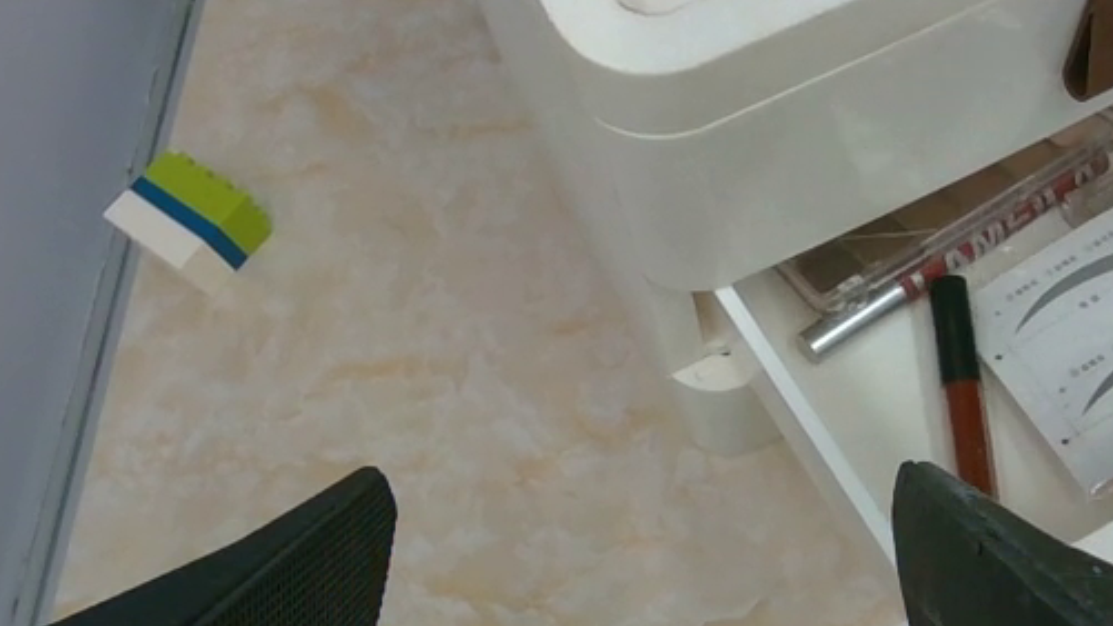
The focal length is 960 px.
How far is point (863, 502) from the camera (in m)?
0.258
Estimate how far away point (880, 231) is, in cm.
33.8
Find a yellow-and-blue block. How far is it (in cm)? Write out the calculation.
Pixel: (192, 218)
Endpoints: (140, 176), (243, 260)
Apparent size = sqrt((243 - 140)^2 + (260 - 176)^2) = 133 px
Real size ≈ 7.0 cm
Distance from the camera = focal length * real size / apparent size = 960 * 7.0 / 133 = 50.5 cm
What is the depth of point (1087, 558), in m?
0.104
